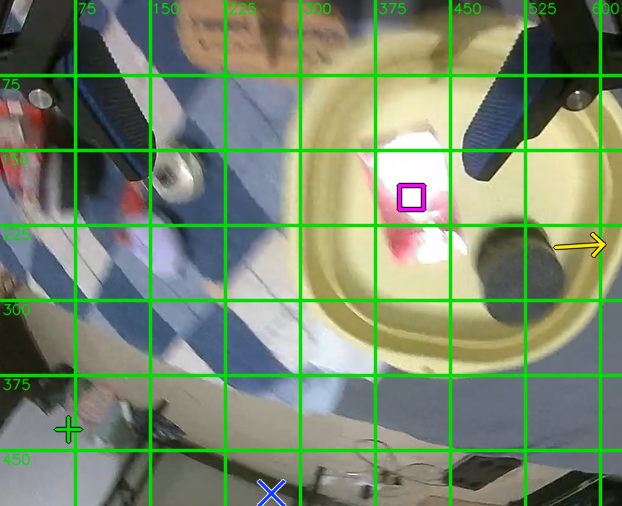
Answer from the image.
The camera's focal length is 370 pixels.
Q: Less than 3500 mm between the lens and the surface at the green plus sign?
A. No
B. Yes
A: B
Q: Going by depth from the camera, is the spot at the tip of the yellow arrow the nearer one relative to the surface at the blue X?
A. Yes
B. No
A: A
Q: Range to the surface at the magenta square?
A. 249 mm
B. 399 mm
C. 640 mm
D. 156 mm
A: A
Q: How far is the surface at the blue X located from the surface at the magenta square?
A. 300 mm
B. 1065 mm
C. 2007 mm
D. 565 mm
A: C
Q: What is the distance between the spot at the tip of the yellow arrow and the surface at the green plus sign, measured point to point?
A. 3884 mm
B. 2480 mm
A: B
